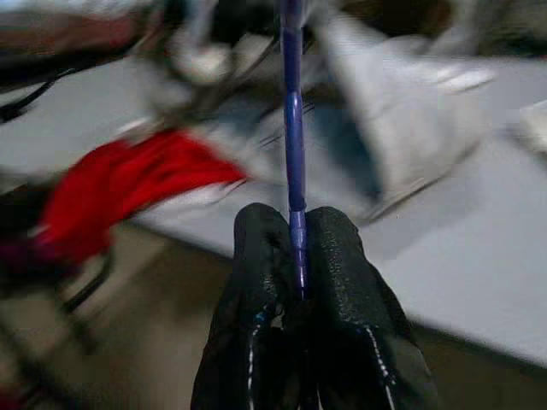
- Compare the depth of the spot at (402, 320) and the spot at (451, 131). Which is farther?
- The spot at (451, 131).
- Need to know the nearer one: the spot at (414, 198) or the spot at (276, 254).
- The spot at (276, 254).
- Tell me the distance from the viewpoint to the spot at (375, 204). Answer in millimeters.
- 277 mm.
- What distance is the spot at (351, 243) from the camera at? Answer in millimeters.
- 78 mm.
- Please report the distance between the lens and the spot at (430, 240). Answer in millimeters.
- 259 mm.
- What's the straight distance from the spot at (276, 254) over to the spot at (351, 243)? Answer in millimeters.
- 17 mm.
